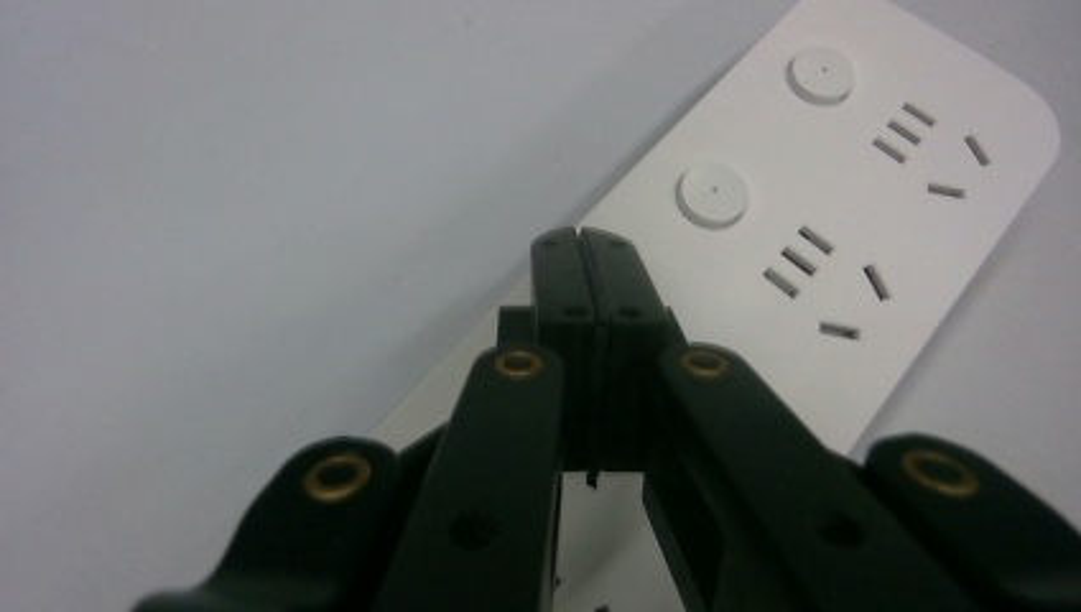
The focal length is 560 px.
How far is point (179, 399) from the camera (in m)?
0.13
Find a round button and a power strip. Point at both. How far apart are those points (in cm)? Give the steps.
Round button: at (819, 70), depth ≈ 12.6 cm
Power strip: at (817, 210), depth ≈ 11.7 cm
Gap in the image plane ≈ 3.4 cm
Depth gap = 12.6 − 11.7 = 0.9 cm
Total distance = √(gap in the image plane² + depth gap²) = √(3.4² + 0.9²) = 3.5 cm
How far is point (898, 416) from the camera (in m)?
0.13
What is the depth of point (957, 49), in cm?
13.0
